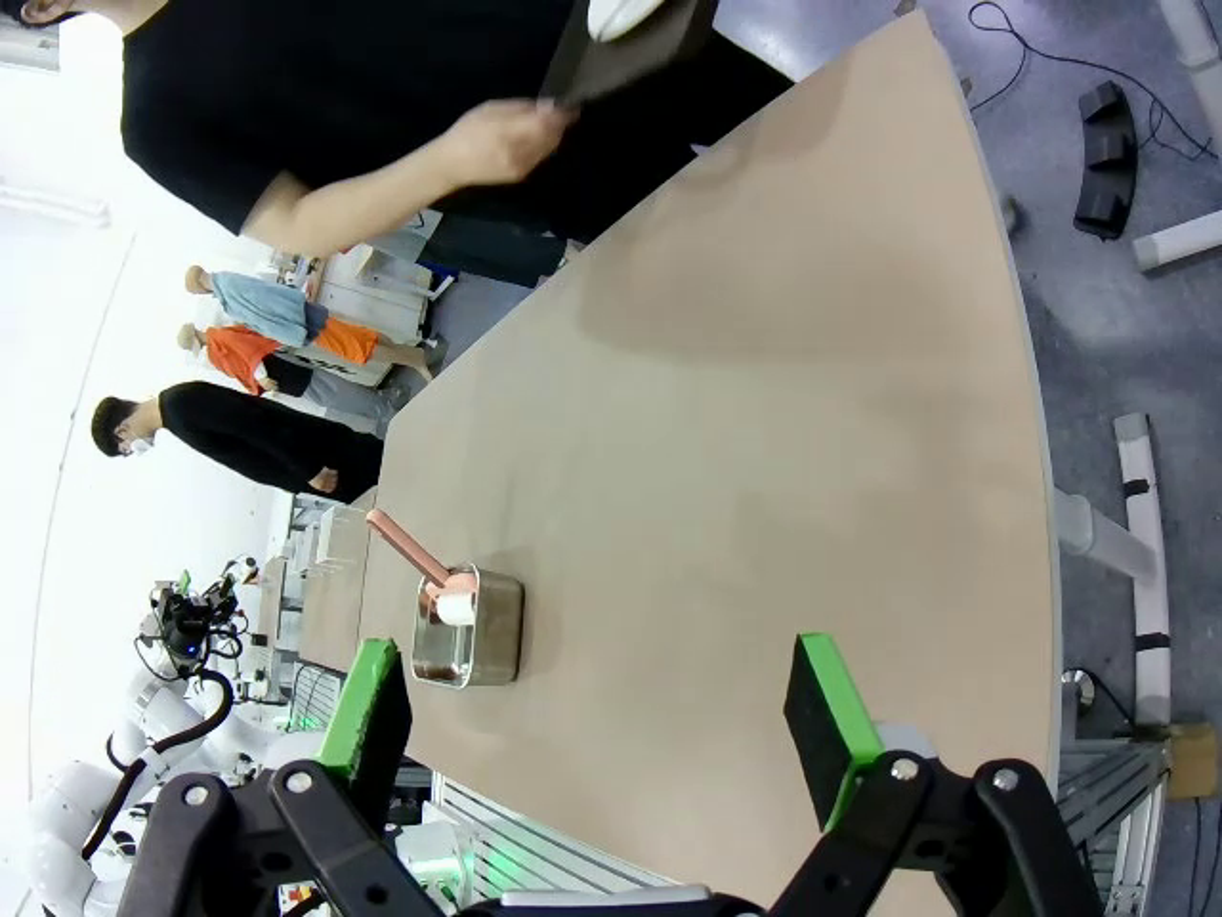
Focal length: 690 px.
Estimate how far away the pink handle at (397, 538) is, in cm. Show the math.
Physical size ≈ 10.6 cm
Opposite edges: (369, 512), (444, 580)
Apparent size = √((444 − 369)² + (580 − 512)²) = 101 px
Distance from the camera = focal length × physical size ÷ apparent size = 690 × 10.6 ÷ 101 = 72.4 cm
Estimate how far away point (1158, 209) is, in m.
0.937
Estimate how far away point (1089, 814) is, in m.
0.462
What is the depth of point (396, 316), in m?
4.574
